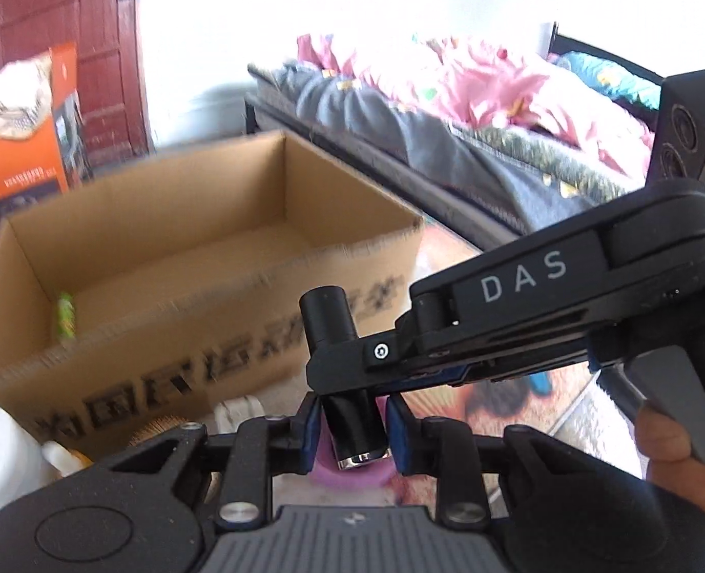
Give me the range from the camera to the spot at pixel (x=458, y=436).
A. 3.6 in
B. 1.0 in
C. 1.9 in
A
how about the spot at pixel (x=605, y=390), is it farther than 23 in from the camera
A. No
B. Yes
A
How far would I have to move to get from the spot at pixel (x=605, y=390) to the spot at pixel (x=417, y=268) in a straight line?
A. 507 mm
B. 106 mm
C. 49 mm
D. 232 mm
D
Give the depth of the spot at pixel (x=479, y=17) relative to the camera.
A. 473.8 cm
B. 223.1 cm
B
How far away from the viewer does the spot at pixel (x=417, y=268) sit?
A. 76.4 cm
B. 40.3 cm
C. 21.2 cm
B
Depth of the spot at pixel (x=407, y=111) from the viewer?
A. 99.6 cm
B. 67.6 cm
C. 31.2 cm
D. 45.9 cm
B
